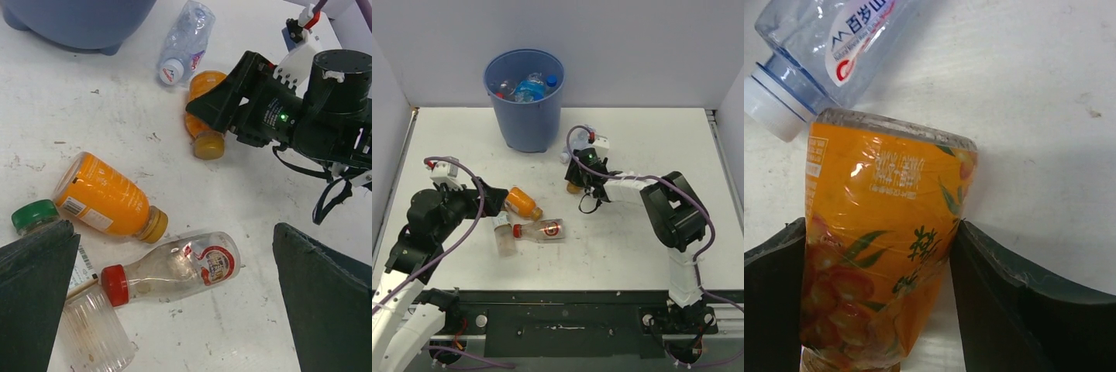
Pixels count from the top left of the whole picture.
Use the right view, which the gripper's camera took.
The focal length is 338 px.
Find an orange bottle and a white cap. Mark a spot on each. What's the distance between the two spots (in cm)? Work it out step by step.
Orange bottle: pixel (888, 201), depth ~ 10.3 cm
White cap: pixel (770, 107), depth ~ 13.7 cm
Offset in the image plane ~ 6.1 cm
Depth offset = 13.7 - 10.3 = 3.4 cm
Straight-line distance = sqrt(offset in the image plane**2 + depth offset**2) = sqrt(6.1**2 + 3.4**2) = 7.0 cm
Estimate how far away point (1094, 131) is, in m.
0.14
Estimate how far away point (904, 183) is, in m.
0.10
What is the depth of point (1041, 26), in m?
0.14
